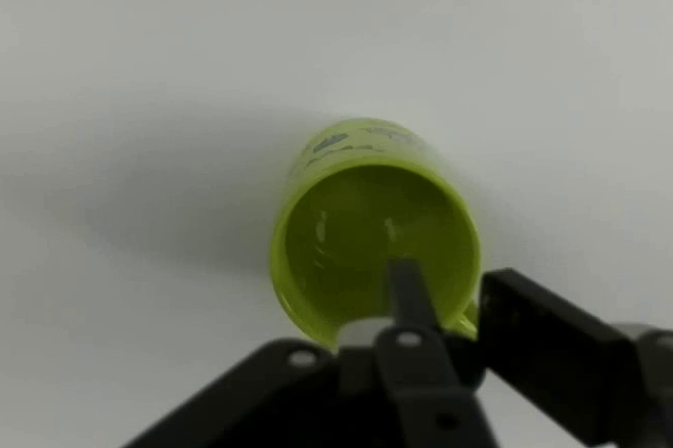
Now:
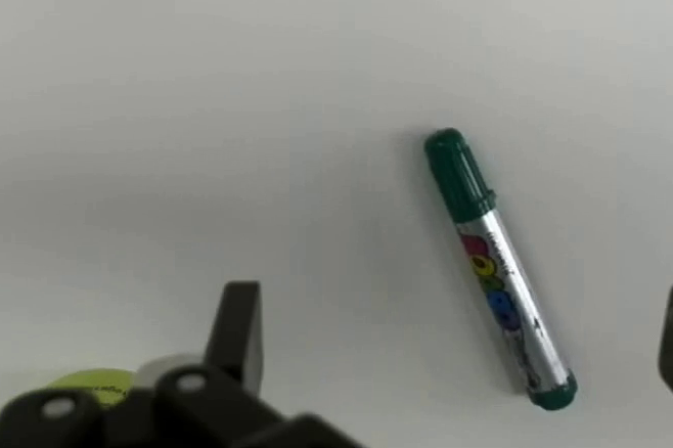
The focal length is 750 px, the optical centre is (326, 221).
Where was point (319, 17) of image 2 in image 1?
out of view
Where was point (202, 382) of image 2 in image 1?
on the gripper
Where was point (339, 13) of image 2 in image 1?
out of view
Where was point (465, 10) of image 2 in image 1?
out of view
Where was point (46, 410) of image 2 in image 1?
on the gripper
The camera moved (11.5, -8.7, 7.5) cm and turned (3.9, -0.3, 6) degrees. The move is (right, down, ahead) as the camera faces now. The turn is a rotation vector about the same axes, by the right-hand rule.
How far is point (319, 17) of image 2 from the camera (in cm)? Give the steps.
Same point in image 1: out of view, so can't triangulate
Estimated depth ≈ 27.2 cm
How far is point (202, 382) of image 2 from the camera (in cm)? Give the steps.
Same point in image 1: it moves with the camera, so can't triangulate
Estimated depth ≈ 11.6 cm
